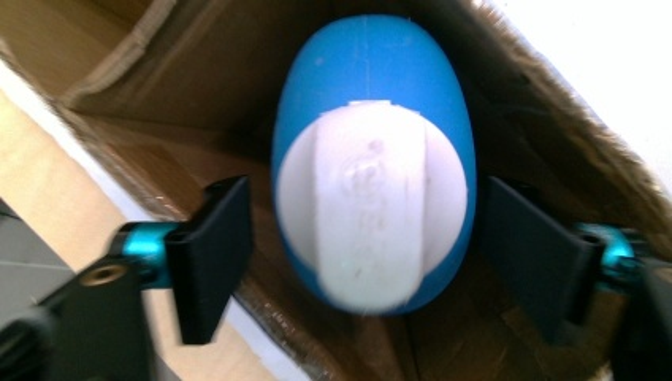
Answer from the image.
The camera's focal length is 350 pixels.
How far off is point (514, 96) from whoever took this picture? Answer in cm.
9.7 cm
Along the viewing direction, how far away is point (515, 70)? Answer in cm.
8.6 cm
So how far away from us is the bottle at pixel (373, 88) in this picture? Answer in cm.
9.0 cm
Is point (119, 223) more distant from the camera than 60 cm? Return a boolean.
false
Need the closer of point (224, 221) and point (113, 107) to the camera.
point (224, 221)
